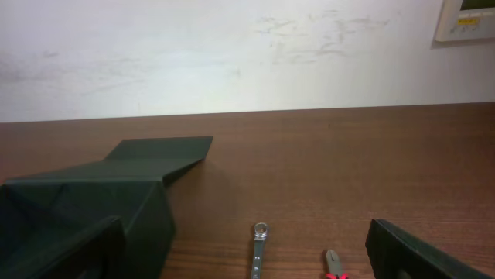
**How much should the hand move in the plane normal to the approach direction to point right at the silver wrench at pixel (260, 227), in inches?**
0.7 in to the right, 6.8 in down

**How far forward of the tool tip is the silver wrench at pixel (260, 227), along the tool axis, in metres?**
roughly 0.181 m

